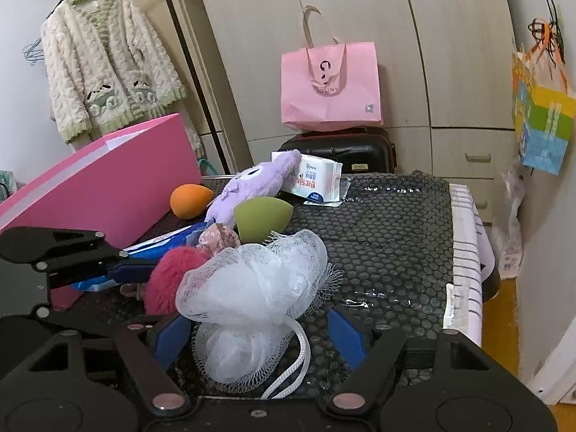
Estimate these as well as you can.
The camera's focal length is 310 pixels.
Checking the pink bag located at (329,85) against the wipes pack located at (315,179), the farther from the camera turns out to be the pink bag.
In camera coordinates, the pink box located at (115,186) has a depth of 31.2 cm.
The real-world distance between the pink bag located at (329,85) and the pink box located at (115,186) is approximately 73.6 cm.
